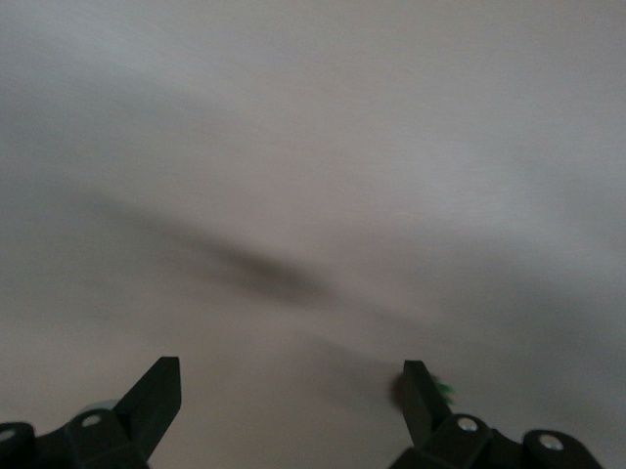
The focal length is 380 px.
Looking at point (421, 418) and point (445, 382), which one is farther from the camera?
point (445, 382)

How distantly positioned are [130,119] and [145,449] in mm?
169

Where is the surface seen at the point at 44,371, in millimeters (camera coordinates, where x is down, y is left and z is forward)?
(85, 173, 239)

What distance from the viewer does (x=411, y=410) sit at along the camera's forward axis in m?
0.136

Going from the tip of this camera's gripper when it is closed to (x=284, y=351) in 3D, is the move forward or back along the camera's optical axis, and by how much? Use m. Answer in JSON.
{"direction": "forward", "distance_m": 0.078}

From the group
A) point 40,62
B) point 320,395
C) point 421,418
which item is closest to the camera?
point 421,418

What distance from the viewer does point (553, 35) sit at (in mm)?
209

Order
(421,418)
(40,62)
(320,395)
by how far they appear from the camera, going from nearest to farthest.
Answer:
(421,418) < (40,62) < (320,395)

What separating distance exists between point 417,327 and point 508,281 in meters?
0.064

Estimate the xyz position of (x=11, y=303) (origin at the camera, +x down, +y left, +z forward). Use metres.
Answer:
(0.039, 0.186, 0.229)

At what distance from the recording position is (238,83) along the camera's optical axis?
20.8 centimetres

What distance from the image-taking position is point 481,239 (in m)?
0.232

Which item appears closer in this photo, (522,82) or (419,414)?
(419,414)

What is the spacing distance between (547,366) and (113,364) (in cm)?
28.5

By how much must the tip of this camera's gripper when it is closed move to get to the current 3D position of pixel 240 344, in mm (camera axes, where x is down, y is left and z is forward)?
(5, 38, 76)

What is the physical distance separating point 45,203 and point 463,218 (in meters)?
0.246

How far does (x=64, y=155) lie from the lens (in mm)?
212

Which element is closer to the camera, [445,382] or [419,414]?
[419,414]

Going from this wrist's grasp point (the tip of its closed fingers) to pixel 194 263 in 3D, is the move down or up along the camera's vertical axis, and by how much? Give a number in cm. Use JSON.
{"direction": "up", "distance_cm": 4.7}

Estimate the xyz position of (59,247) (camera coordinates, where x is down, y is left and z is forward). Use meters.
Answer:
(0.005, 0.152, 0.223)

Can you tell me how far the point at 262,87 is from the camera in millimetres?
209

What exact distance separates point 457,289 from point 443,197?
5.9cm

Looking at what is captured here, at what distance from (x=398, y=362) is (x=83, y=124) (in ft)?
0.777

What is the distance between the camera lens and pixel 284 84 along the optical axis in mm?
209

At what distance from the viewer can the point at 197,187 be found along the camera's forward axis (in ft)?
0.719

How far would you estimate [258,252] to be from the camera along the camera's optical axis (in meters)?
0.229

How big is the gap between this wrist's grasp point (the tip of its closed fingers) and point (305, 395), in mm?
95
